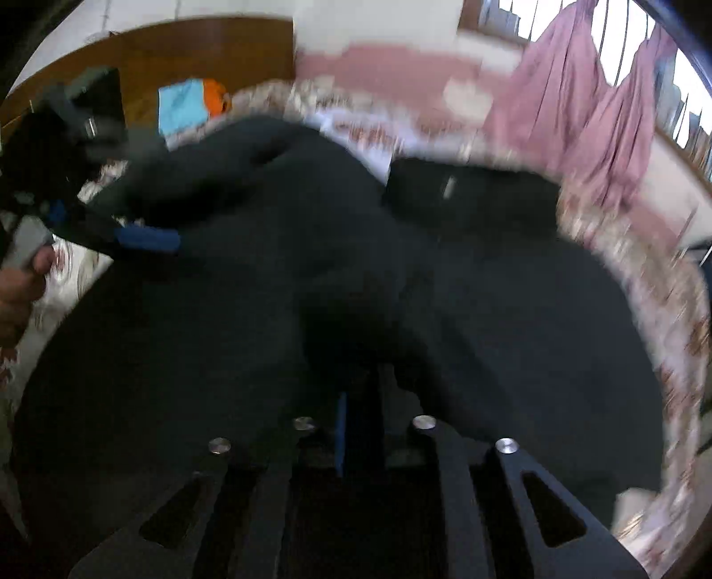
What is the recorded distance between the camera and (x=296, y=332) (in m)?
0.15

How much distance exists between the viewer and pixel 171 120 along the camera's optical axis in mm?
617

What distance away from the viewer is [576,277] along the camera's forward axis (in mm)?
206

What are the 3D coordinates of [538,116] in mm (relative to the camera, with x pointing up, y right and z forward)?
(673, 662, 665)

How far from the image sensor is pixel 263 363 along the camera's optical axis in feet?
0.48

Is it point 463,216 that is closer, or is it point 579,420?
point 579,420

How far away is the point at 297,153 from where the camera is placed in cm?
28.9

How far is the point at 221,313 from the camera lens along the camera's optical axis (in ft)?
0.56

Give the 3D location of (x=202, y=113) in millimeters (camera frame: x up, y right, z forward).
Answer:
(648, -532, 672)

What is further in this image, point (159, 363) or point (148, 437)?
point (159, 363)

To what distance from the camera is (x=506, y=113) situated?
752 millimetres

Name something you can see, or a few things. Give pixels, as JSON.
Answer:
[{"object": "wooden headboard", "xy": [200, 54]}, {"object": "large dark garment", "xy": [312, 250]}, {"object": "floral bedsheet", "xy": [668, 321]}]

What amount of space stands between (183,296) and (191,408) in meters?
0.09

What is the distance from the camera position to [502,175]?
0.28m

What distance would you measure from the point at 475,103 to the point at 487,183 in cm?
89.5

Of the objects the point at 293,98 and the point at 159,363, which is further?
the point at 293,98

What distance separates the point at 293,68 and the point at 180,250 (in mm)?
1478

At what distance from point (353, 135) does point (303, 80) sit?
1.19 metres
